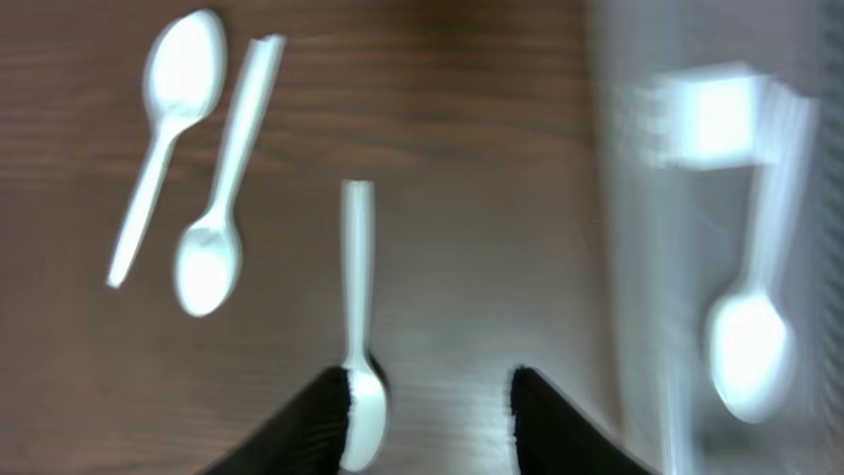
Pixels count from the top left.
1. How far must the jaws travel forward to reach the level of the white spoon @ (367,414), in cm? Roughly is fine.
Roughly 12 centimetres ahead of the tips.
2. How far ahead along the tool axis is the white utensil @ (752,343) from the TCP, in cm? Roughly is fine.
Something like 12 centimetres.
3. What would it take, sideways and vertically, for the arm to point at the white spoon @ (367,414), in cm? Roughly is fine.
Move 3 centimetres to the left and 14 centimetres down to align with the white spoon @ (367,414).
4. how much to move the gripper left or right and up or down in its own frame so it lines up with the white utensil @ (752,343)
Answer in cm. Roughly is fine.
To line the gripper up with the white utensil @ (752,343) in its own frame, it should move 18 centimetres to the right and 8 centimetres down.
